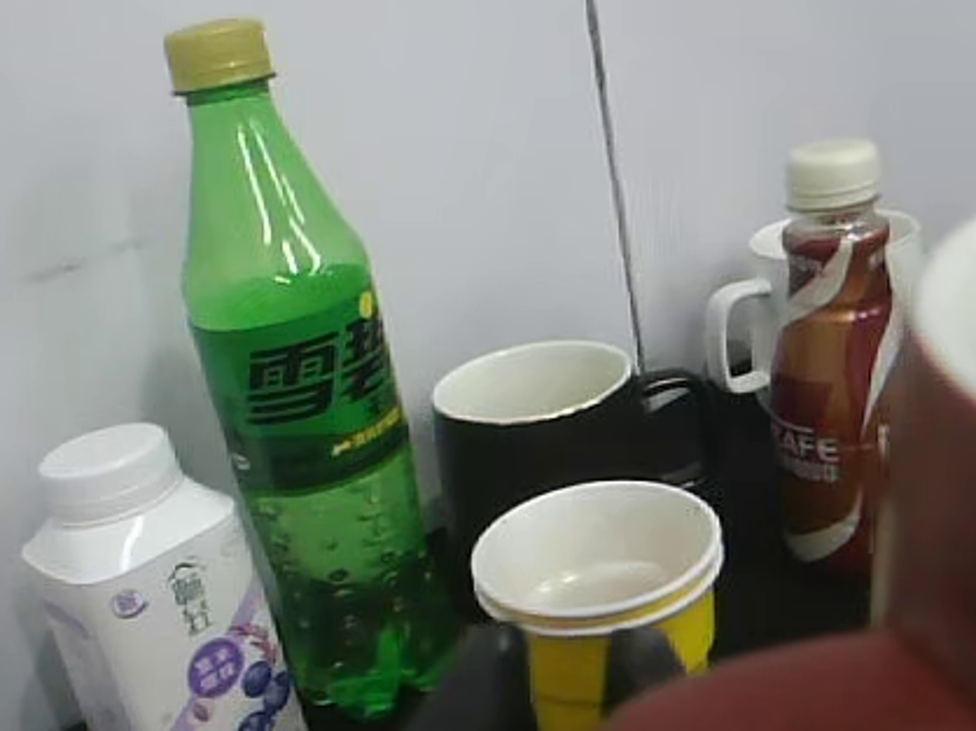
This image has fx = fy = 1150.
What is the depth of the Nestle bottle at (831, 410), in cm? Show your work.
True span: about 15.8 cm
Edge pixels: (820, 563), (853, 142)
Apparent span = sqrt((853 - 820)^2 + (563 - 142)^2) = 422 px
Depth = focal length * true span / apparent span = 1150 * 15.8 / 422 = 43.1 cm
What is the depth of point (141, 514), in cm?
35.5
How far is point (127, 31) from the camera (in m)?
0.407
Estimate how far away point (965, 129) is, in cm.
79.3
